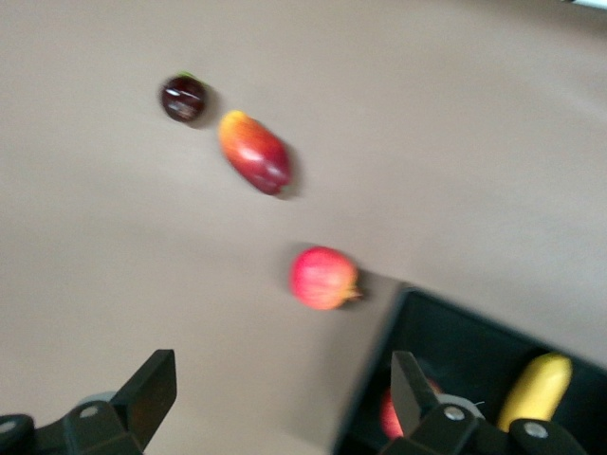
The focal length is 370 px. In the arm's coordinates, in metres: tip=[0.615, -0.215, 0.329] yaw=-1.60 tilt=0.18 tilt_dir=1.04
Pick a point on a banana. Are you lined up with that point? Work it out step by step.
Banana: at (538, 391)
Spot straight below the gripper: (334, 284)
Offset right in the picture ≈ 0.229 m
Offset up in the picture ≈ -0.124 m
Picture right, in the arm's axes = (cos(yaw), sin(yaw)) = (cos(-1.60), sin(-1.60)) = (-0.029, -1.000)
Picture up, in the arm's axes = (-sin(yaw), cos(yaw)) = (1.000, -0.029)
Move = offset right * picture right + offset up * picture up = 0.229 * (-0.029, -1.000) + (-0.124) * (1.000, -0.029) = (-0.131, -0.225) m
Goal = tip + move = (0.615, -0.215) + (-0.131, -0.225) = (0.484, -0.440) m
Distance to move = sqrt((-0.131)^2 + (-0.225)^2) = 0.260 m
Lined up (within 0.02 m)? 0.260 >= 0.02, so no
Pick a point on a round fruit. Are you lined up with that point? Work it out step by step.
Round fruit: at (323, 275)
Spot straight below the gripper: (334, 284)
Offset right in the picture ≈ -0.012 m
Offset up in the picture ≈ 0.011 m
Picture right, in the arm's axes = (cos(yaw), sin(yaw)) = (cos(-1.60), sin(-1.60)) = (-0.029, -1.000)
Picture up, in the arm's axes = (-sin(yaw), cos(yaw)) = (1.000, -0.029)
Move = offset right * picture right + offset up * picture up = -0.012 * (-0.029, -1.000) + 0.011 * (1.000, -0.029) = (0.011, 0.012) m
Goal = tip + move = (0.615, -0.215) + (0.011, 0.012) = (0.626, -0.203) m
Distance to move = sqrt(0.011^2 + 0.012^2) = 0.016 m
Lined up (within 0.02 m)? 0.016 < 0.02, so yes
